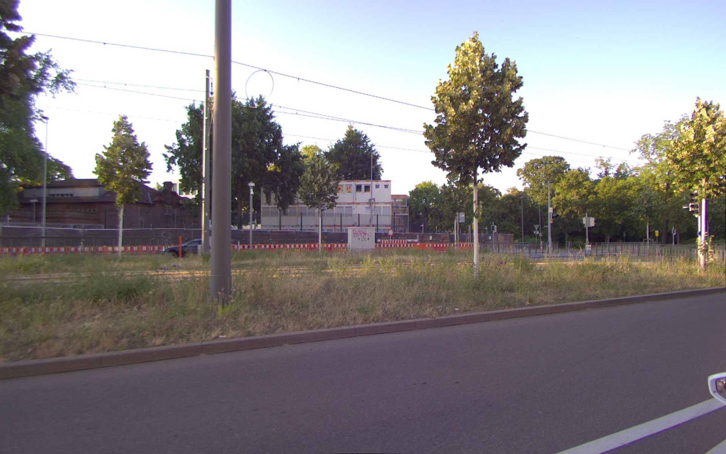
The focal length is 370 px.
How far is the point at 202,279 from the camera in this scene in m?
8.10

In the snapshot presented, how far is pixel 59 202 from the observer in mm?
53847

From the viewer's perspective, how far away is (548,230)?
69304 millimetres

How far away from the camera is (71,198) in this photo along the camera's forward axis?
52.6 m

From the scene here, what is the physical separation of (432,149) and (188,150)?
3767cm

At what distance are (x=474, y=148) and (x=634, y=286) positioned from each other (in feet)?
16.3

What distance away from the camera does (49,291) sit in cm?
654

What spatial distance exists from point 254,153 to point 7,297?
109 ft

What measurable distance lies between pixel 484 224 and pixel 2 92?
175 feet

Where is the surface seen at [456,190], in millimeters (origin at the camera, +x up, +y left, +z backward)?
(2675, -6379, -26117)

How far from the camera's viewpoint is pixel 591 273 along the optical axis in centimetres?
1026

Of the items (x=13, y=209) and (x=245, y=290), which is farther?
(x=13, y=209)

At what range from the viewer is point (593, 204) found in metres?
64.4

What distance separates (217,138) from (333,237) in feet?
91.5

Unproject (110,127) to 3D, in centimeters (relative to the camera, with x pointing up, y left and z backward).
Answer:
(472, 1224, -1787)

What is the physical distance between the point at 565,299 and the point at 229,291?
6.57m

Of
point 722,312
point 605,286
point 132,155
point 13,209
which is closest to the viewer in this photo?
point 722,312

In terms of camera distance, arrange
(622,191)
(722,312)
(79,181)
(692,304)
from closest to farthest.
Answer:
(722,312)
(692,304)
(79,181)
(622,191)

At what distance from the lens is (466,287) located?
7478 mm

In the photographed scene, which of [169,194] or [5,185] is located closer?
[5,185]

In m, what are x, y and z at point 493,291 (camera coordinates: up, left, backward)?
(-1.25, -2.68, -7.83)

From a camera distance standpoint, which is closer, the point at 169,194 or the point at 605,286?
the point at 605,286

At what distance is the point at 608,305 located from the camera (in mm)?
7301
